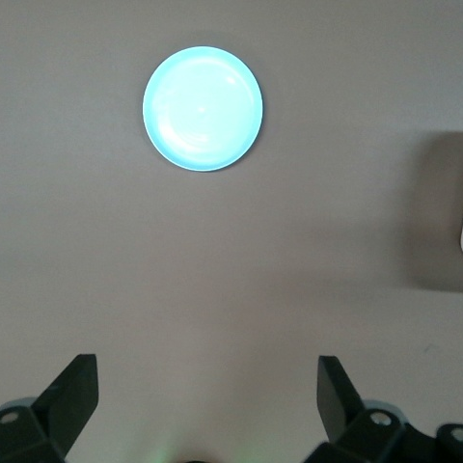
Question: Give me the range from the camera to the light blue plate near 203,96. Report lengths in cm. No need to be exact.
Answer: 58 cm

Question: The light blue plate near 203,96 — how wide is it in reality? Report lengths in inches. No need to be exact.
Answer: 7 in

